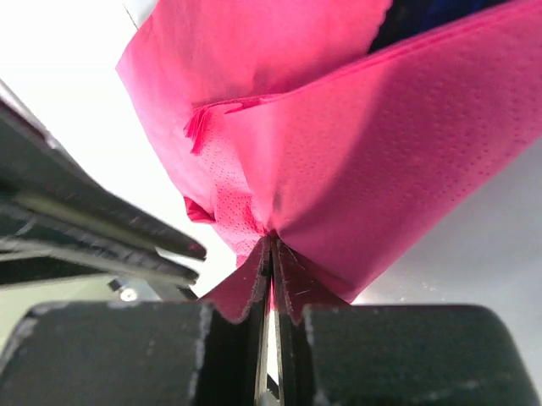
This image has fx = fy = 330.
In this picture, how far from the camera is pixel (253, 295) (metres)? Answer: about 0.083 meters
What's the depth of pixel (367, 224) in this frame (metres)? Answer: about 0.101 meters
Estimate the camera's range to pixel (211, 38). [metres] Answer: about 0.111 meters
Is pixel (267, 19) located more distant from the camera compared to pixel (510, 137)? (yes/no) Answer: yes
